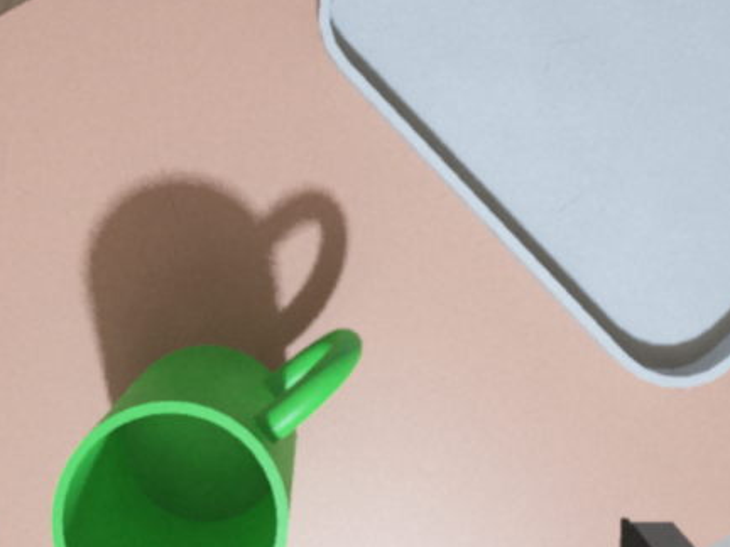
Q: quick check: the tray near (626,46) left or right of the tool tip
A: Should be right.
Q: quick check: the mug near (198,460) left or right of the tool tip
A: Should be left.
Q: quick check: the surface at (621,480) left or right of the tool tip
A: Should be right.
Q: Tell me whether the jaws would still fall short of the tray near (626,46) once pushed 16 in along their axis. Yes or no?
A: no
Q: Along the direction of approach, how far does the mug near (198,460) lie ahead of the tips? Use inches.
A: Around 7.1 in forward.
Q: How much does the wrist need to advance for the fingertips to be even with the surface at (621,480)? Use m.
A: That'd be 0.183 m.
